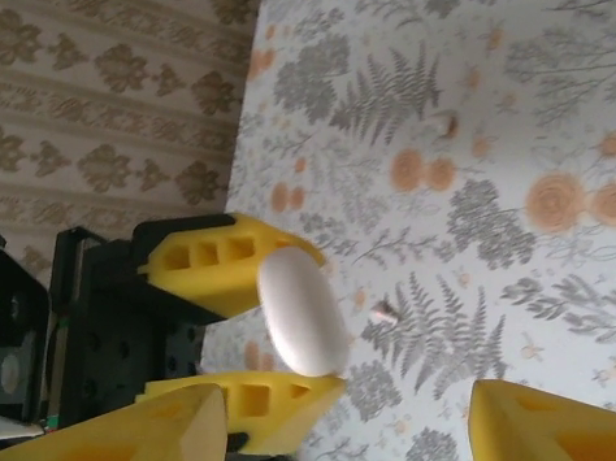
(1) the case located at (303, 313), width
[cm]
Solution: 2.5 centimetres
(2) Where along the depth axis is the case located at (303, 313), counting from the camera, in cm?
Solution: 16.3 centimetres
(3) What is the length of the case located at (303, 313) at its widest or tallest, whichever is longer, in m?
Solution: 0.044 metres
